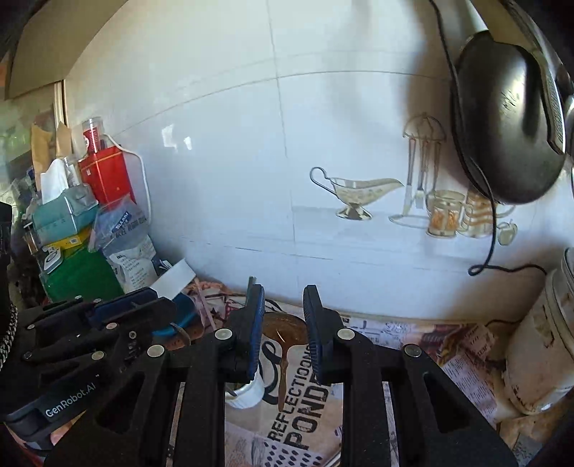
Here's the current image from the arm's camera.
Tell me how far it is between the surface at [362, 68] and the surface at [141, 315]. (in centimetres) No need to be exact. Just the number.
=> 34
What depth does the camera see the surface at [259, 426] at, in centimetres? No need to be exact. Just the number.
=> 27
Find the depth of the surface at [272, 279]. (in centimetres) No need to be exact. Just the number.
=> 45
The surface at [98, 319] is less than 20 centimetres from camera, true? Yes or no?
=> yes
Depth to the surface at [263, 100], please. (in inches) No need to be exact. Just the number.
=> 11
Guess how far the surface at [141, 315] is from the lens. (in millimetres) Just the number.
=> 109
